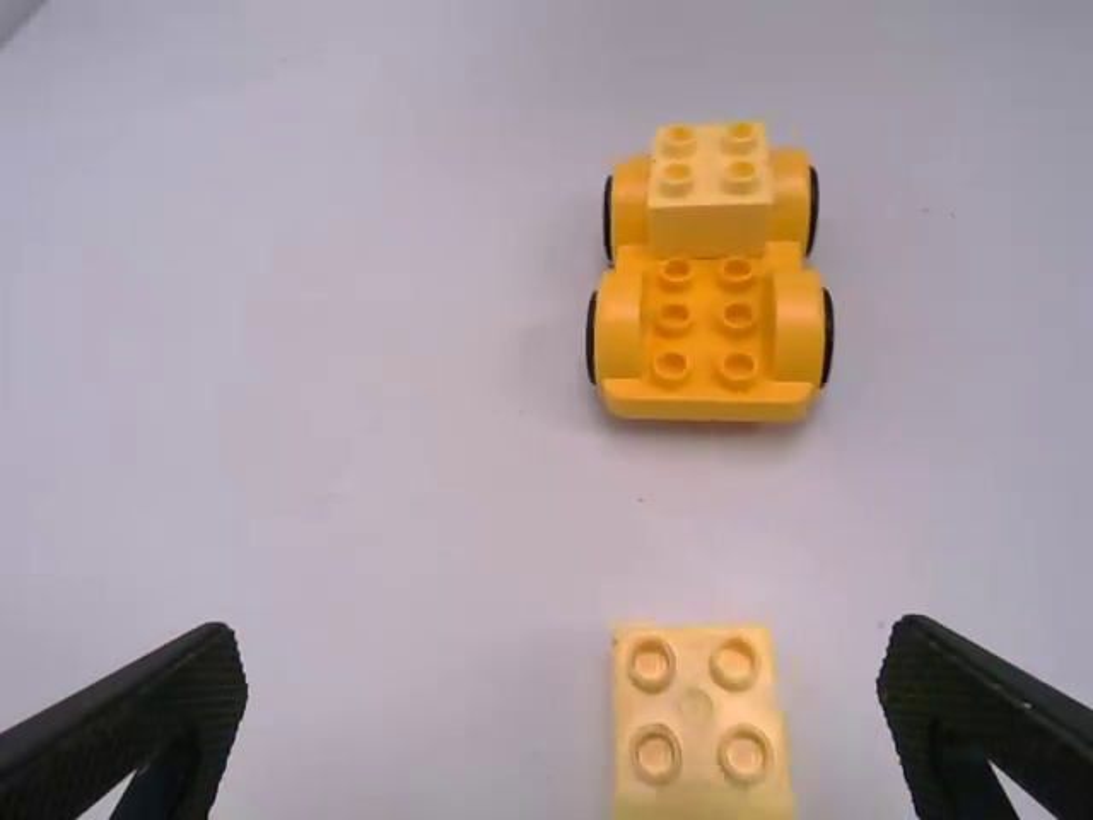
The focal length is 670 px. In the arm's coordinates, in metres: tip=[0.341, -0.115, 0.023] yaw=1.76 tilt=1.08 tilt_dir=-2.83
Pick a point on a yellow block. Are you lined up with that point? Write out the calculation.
Yellow block: pixel (701, 733)
Going straight down, the gripper lands at: (611, 713)
Offset right in the picture ≈ 0.017 m
Offset up in the picture ≈ -0.004 m
Picture right, in the arm's axes = (cos(yaw), sin(yaw)) = (cos(1.76), sin(1.76)) = (-0.188, 0.982)
Picture up, in the arm's axes = (-sin(yaw), cos(yaw)) = (-0.982, -0.188)
Move = offset right × picture right + offset up × picture up = 0.017 × (-0.188, 0.982) + (-0.004) × (-0.982, -0.188) = (0.001, 0.017) m
New position = tip + move = (0.341, -0.115) + (0.001, 0.017) = (0.342, -0.098) m
Distance to move = √(0.001² + 0.017²) = 0.017 m
Lined up (within 0.02 m)? 0.017 < 0.02, so yes
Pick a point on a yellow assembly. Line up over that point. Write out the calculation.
Yellow assembly: pixel (711, 320)
Going straight down, the gripper lands at: (611, 713)
Offset right in the picture ≈ 0.031 m
Offset up in the picture ≈ 0.093 m
Picture right, in the arm's axes = (cos(yaw), sin(yaw)) = (cos(1.76), sin(1.76)) = (-0.188, 0.982)
Picture up, in the arm's axes = (-sin(yaw), cos(yaw)) = (-0.982, -0.188)
Move = offset right × picture right + offset up × picture up = 0.031 × (-0.188, 0.982) + 0.093 × (-0.982, -0.188) = (-0.097, 0.013) m
New position = tip + move = (0.341, -0.115) + (-0.097, 0.013) = (0.244, -0.102) m
Distance to move = √((-0.097)² + 0.013²) = 0.098 m
Already lined up (within 0.02 m)? 0.098 ≥ 0.02, so no
